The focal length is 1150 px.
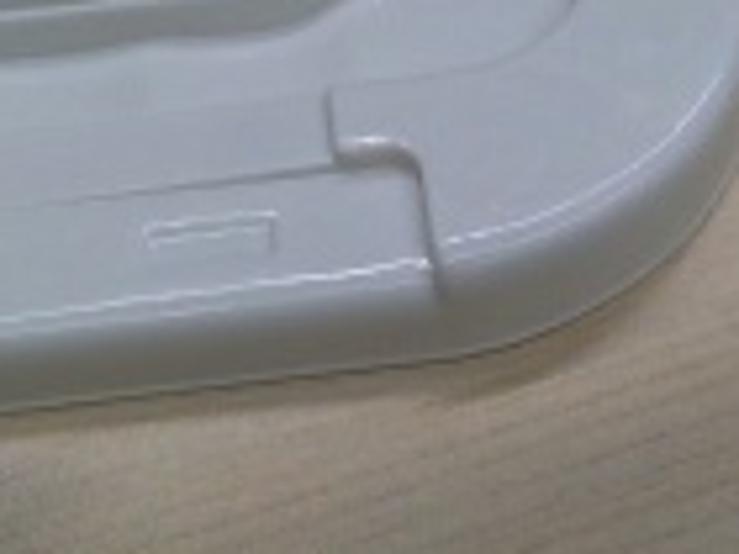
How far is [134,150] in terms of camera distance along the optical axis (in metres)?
0.12

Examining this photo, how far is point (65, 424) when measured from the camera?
11.0 cm

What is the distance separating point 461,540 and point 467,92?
4.3 centimetres

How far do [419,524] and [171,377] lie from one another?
2.7cm

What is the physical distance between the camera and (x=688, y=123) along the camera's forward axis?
0.360 feet

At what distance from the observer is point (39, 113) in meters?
0.12

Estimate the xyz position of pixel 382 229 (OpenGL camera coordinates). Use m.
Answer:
(0.001, 0.004, -0.107)

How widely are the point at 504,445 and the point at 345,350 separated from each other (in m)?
0.02

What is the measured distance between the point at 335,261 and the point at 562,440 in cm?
2.7

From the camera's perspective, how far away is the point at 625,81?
113mm

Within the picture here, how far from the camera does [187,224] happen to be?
0.357 feet

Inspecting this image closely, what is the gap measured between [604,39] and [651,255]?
0.02 meters

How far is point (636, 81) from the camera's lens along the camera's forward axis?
11.3 centimetres

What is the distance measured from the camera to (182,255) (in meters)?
0.11

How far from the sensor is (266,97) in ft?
0.40

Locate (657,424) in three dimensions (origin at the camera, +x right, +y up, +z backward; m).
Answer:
(0.027, -0.014, -0.106)

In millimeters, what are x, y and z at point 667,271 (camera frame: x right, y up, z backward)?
(30, 0, -115)
